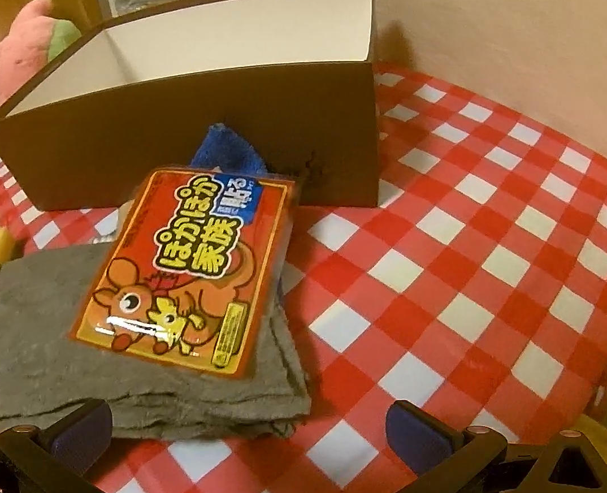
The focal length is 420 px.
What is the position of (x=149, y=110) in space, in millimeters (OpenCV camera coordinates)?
(-104, -97, 272)

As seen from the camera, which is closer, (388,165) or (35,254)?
(35,254)

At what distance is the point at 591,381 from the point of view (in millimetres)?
199

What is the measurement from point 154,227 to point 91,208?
15.8 cm

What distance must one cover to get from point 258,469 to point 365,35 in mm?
433

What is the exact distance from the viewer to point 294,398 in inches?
7.76

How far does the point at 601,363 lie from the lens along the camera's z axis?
20.5 cm

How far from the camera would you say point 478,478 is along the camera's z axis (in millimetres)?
69

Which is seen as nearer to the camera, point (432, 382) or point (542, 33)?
point (432, 382)

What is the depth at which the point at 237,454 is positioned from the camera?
20.2 centimetres

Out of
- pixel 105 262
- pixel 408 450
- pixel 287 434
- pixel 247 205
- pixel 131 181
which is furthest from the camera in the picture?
pixel 131 181

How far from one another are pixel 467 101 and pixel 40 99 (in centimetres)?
44.2

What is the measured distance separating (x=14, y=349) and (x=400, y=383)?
223mm

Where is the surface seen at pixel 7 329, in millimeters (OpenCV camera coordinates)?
(-178, 46, 207)

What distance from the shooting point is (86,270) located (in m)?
0.24

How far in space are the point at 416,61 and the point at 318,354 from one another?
1.255 feet

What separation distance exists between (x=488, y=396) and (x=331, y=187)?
0.576 ft

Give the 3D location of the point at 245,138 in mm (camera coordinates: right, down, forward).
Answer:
(-38, -74, 281)

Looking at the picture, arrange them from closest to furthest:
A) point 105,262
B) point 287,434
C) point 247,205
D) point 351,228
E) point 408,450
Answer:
point 408,450
point 287,434
point 105,262
point 247,205
point 351,228

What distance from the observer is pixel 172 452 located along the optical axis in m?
0.20

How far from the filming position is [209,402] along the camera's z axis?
194 millimetres

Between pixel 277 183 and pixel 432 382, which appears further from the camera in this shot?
pixel 277 183

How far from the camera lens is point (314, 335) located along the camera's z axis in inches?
9.70
